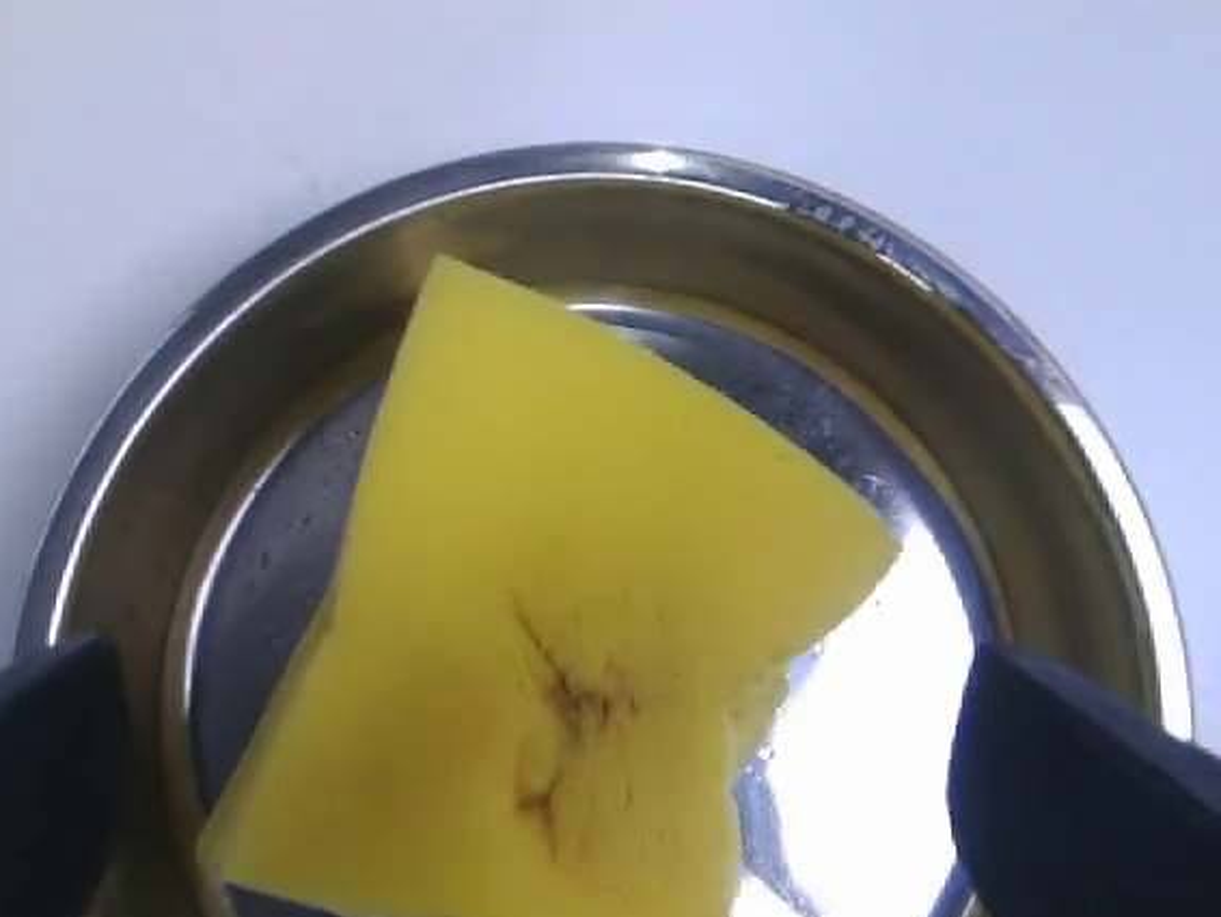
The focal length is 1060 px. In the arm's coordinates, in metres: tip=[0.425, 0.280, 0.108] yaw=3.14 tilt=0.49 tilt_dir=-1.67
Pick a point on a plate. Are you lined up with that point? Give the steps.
Plate: at (193, 538)
Where the gripper would land: (508, 717)
Error right in the picture ≈ -0.067 m
Error up in the picture ≈ 0.033 m
Picture right, in the arm's axes = (cos(yaw), sin(yaw)) = (cos(3.14), sin(3.14)) = (-1.000, 0.002)
Picture up, in the arm's axes = (-sin(yaw), cos(yaw)) = (-0.002, -1.000)
Move = error right × picture right + error up × picture up = -0.067 × (-1.000, 0.002) + 0.033 × (-0.002, -1.000) = (0.067, -0.033) m
New position = tip + move = (0.425, 0.280) + (0.067, -0.033) = (0.492, 0.247) m
Distance to move = √(0.067² + (-0.033)²) = 0.075 m
Lined up (within 0.02 m)? 0.075 ≥ 0.02, so no
